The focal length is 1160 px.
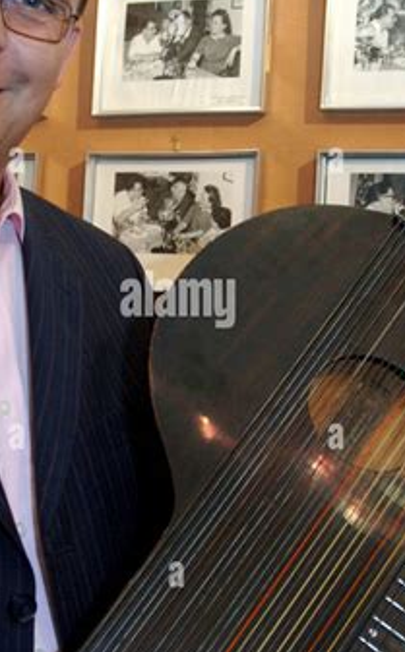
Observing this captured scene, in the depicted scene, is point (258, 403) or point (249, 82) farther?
point (249, 82)

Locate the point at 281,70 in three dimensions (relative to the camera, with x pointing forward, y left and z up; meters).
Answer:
(2.26, -0.15, 0.49)

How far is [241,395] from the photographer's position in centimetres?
116

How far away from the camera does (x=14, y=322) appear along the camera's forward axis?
4.61 feet

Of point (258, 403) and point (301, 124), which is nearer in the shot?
point (258, 403)

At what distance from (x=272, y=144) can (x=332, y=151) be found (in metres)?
0.12

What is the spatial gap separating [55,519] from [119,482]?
14 cm

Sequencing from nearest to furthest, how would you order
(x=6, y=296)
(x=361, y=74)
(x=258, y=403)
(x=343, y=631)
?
(x=343, y=631) < (x=258, y=403) < (x=6, y=296) < (x=361, y=74)

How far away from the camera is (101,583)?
4.34 ft

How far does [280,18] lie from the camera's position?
2.27 m

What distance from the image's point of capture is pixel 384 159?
2.14 meters

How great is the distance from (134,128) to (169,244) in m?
0.26

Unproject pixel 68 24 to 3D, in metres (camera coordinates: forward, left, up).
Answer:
(1.39, 0.16, 0.36)

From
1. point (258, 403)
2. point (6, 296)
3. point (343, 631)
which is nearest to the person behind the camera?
point (343, 631)

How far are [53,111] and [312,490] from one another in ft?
4.99

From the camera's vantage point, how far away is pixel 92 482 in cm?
134

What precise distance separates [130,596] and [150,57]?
1.57m

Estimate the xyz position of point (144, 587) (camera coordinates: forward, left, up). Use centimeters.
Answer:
(100, 5, -23)

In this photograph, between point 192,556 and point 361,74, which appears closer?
point 192,556

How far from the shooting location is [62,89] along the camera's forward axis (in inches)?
95.2

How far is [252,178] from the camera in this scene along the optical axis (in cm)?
223

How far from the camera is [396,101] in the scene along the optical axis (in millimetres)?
2149

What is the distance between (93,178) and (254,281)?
116 cm
